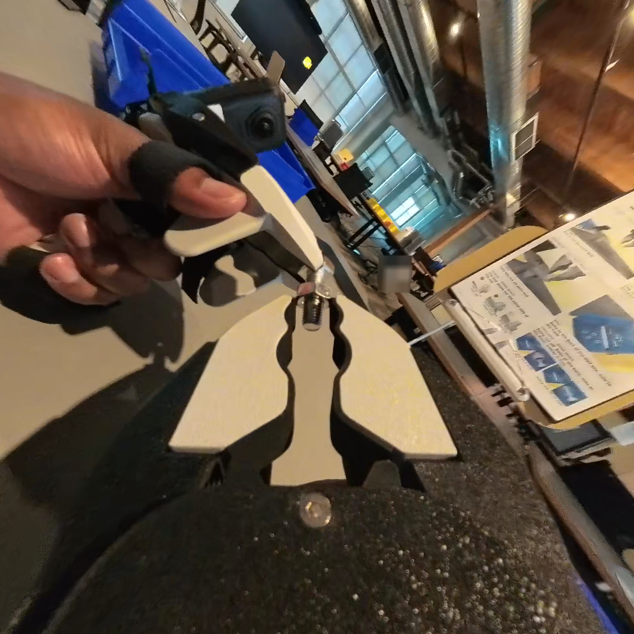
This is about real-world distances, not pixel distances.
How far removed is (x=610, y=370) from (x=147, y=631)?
64.3 centimetres

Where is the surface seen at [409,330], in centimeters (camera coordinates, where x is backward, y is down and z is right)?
(-191.2, 9.3, 63.0)

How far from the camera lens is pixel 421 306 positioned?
7.228 ft

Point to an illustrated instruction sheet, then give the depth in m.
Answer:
(554, 324), 0.496 m

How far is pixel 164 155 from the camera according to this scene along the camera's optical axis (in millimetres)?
118

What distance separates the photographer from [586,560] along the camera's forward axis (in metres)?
1.281

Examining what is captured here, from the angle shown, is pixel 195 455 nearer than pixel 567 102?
Yes

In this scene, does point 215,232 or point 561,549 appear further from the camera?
point 215,232

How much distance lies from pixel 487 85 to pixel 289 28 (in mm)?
3066

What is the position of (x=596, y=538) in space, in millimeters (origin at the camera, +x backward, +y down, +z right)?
(-1412, 1100, 1386)

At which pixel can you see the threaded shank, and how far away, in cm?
(310, 315), 13.0 cm

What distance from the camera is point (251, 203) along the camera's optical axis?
129mm

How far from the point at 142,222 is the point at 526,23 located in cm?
402.4

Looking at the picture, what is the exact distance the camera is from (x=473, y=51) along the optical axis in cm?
394.4

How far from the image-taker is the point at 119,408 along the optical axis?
0.160 m

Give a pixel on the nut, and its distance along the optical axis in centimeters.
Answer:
(318, 289), 13.3 centimeters

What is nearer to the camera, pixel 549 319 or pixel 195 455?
pixel 195 455

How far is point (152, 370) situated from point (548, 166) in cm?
612.9

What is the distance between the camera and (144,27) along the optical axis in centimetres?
39.5

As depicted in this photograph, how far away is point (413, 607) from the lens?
0.039 m
